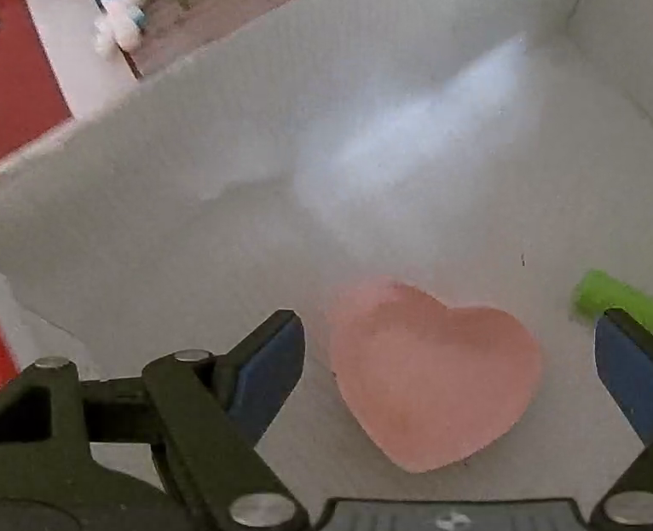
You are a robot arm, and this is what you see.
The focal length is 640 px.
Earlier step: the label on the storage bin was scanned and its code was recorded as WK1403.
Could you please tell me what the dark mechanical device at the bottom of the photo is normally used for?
Gripping and picking up objects

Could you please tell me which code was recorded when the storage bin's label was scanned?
The code recorded from the storage bin's label was WK1403.

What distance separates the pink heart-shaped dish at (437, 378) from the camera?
About 0.223 metres.

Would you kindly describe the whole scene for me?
The camera looks down into a pale container holding a pink heart-shaped item, with part of a green object at the right edge. Dark gripper fingers with blue pads reach in from the bottom of the view. Outside the container, there are red areas and a fluffy white item.

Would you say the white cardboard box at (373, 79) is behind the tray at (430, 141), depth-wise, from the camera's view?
Nope.

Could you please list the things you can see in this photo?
I can see a pink heart-shaped dish, a green rounded object, a pale box-like container, a dark gripper and a fluffy white item in the background.

